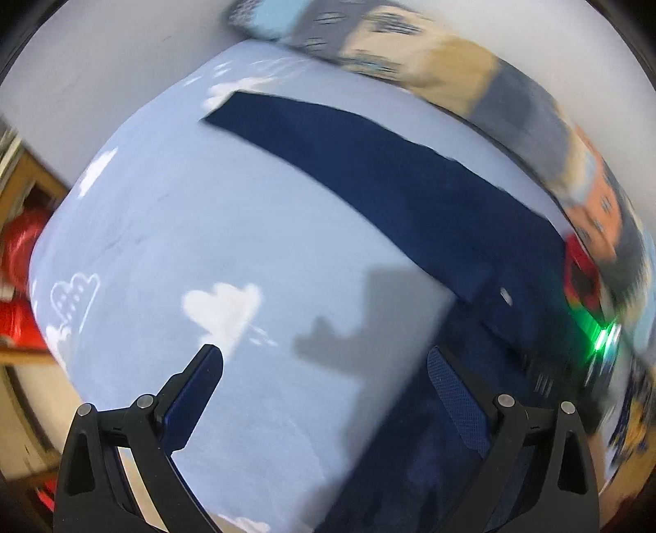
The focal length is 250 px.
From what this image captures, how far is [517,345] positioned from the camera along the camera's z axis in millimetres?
269

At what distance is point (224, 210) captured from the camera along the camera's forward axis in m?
0.294

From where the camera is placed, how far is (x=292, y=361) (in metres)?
0.257

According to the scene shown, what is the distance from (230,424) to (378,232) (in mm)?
287

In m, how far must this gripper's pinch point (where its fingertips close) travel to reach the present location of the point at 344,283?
0.156

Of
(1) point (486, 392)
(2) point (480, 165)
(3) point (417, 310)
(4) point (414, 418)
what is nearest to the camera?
(1) point (486, 392)

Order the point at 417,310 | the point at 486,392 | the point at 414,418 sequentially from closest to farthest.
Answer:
the point at 486,392 < the point at 414,418 < the point at 417,310

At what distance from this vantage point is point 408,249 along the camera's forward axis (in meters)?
0.298

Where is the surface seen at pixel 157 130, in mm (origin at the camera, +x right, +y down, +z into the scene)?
(-305, -258, 323)

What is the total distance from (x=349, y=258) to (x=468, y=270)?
0.157m

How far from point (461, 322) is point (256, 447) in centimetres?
28.0

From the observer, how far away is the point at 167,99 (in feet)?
1.139

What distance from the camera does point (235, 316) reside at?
0.866 ft

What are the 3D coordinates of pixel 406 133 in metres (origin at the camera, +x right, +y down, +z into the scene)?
(0.133, -0.233, 0.357)

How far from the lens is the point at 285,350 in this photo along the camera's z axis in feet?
0.851

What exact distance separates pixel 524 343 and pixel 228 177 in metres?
0.476

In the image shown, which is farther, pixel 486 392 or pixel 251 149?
pixel 251 149

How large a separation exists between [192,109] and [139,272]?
30.9 centimetres

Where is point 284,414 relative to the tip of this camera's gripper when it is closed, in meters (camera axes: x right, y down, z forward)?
(-0.045, 0.116, 0.110)

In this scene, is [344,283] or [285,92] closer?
[344,283]

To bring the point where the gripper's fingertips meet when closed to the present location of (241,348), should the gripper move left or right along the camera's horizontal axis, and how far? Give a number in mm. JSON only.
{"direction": "left", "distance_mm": 93}

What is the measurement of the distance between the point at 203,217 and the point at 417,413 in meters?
0.348

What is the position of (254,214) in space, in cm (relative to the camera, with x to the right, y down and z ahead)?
(-8.9, -7.4, 29.6)

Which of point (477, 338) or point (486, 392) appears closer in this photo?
point (486, 392)

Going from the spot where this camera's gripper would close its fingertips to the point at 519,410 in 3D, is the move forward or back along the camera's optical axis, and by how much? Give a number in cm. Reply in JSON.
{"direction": "back", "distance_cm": 7.5}

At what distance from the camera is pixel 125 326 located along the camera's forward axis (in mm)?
243

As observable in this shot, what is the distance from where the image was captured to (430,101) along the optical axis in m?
0.380
